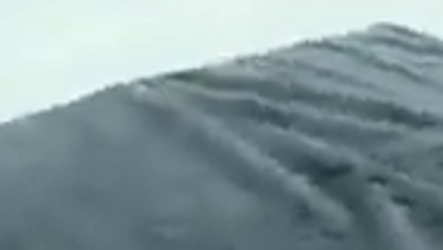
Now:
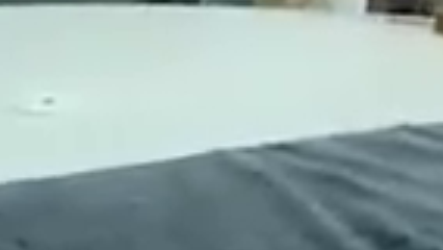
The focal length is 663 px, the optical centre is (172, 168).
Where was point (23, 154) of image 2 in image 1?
out of view
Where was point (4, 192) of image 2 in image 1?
out of view
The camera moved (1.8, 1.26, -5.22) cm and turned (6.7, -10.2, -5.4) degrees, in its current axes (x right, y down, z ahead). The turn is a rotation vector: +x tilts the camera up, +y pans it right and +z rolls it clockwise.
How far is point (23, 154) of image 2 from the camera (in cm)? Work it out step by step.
Match in image 1: out of view, so can't triangulate
Depth ~ 44.6 cm
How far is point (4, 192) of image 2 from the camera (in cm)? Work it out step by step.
Match in image 1: out of view, so can't triangulate
Depth ~ 38.2 cm
